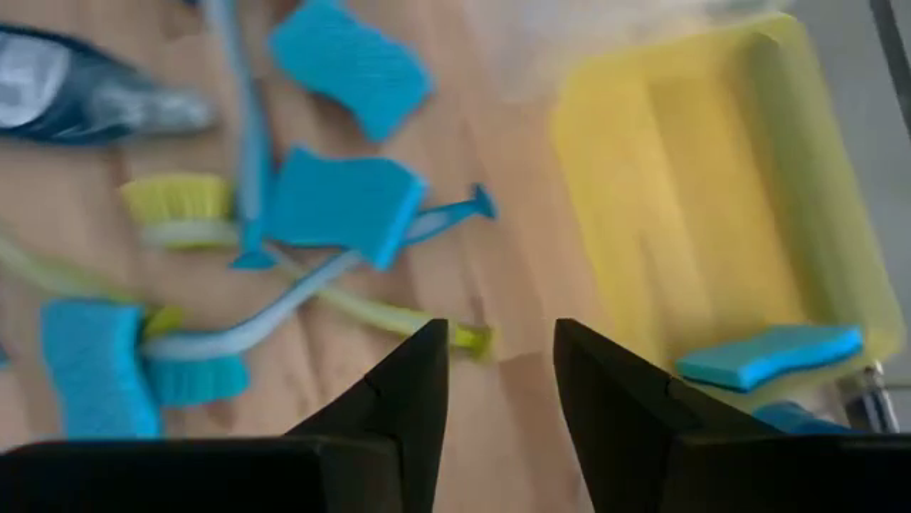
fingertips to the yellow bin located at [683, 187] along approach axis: 27.6 cm
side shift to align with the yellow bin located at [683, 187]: 16.7 cm right
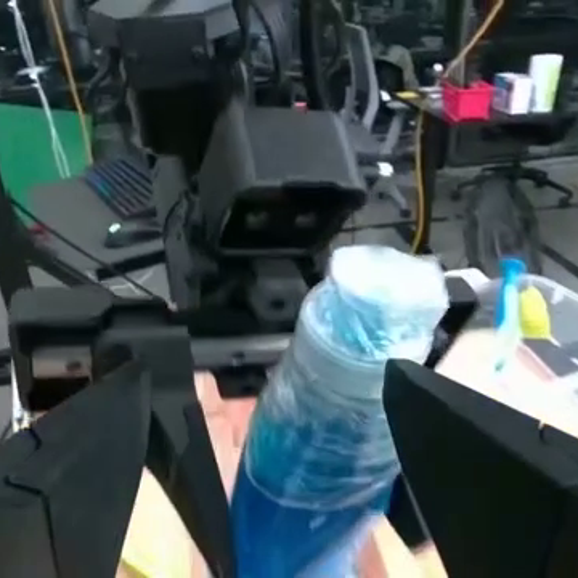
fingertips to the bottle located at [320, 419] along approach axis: 1.1 cm
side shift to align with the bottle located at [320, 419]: 1.2 cm right
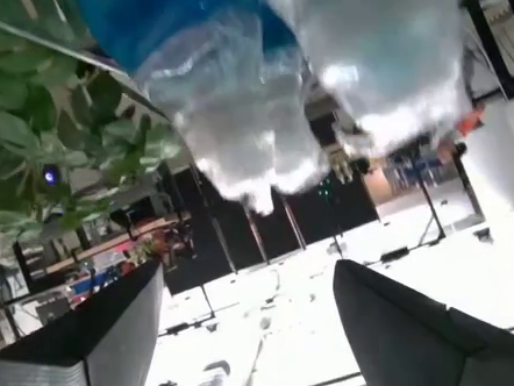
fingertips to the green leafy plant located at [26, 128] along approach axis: 10.2 cm
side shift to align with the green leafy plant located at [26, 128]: 11.2 cm left
